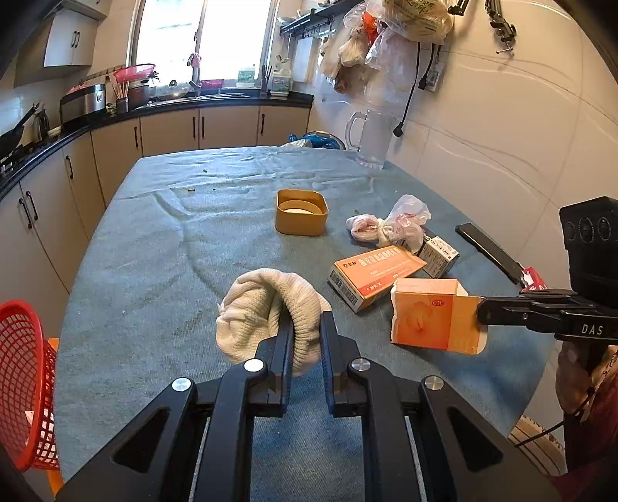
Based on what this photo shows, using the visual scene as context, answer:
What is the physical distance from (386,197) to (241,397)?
43.9cm

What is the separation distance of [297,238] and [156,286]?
16.7 centimetres

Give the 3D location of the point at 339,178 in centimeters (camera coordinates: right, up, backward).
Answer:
(6.6, 15.9, -45.7)

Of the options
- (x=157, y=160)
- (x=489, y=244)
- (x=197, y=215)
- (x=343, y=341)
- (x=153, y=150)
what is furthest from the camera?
(x=153, y=150)

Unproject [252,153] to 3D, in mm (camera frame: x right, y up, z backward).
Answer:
(-127, 242, -506)

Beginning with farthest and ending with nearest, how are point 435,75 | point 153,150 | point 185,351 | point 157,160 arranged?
point 153,150 > point 435,75 > point 157,160 > point 185,351

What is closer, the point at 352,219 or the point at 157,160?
the point at 352,219

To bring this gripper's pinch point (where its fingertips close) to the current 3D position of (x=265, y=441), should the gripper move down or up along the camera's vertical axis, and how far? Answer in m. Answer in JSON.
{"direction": "down", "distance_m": 0.080}

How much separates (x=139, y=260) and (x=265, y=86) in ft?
6.049

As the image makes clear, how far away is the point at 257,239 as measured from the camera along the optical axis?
10.50 inches

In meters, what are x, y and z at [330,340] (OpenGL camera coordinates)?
(0.010, -0.035, -0.096)

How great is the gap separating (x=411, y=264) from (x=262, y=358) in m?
0.204

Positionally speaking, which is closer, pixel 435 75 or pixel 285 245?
pixel 285 245

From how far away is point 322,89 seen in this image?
115.4 centimetres

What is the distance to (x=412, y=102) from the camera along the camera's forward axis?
2.116 feet

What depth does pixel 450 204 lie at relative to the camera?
0.493 m

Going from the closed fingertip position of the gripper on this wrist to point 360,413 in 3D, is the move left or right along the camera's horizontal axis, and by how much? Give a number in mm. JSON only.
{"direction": "right", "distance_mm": 18}

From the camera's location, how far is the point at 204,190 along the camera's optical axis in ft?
1.112

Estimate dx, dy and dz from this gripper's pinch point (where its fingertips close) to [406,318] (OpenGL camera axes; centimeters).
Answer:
(8.0, -1.4, -4.4)

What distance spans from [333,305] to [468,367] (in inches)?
5.90

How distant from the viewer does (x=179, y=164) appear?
1.364 ft

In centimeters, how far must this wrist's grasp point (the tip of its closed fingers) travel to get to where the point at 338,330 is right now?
7.3

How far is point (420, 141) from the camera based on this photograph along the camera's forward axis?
2.216ft

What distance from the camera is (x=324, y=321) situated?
0.109m

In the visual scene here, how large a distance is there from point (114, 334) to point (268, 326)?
143 millimetres

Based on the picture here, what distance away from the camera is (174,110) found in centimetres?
101.1

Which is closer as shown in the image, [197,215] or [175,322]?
[175,322]
